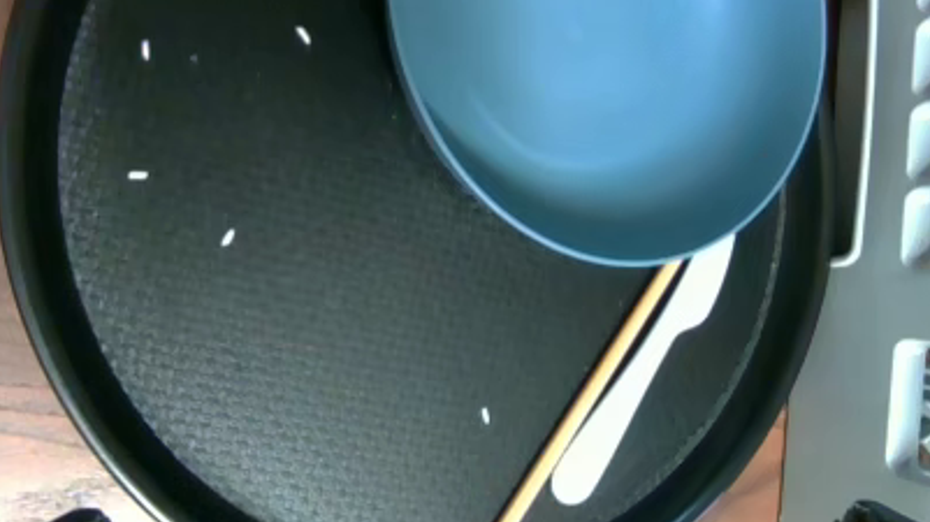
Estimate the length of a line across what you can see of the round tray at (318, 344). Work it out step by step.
True size ≈ 34.1 cm
Opposite edges: (10, 27), (730, 483)
Apparent size = sqrt((730 - 10)^2 + (483 - 27)^2) = 852 px
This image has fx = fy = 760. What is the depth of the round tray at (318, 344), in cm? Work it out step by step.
Distance = focal length * true size / apparent size = 760 * 34.1 / 852 = 30.4 cm
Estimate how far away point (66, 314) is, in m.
0.25
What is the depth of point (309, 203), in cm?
28.8
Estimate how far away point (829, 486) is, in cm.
37.6
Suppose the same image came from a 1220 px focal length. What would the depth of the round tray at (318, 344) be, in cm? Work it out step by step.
Distance = focal length * true size / apparent size = 1220 * 34.1 / 852 = 48.8 cm
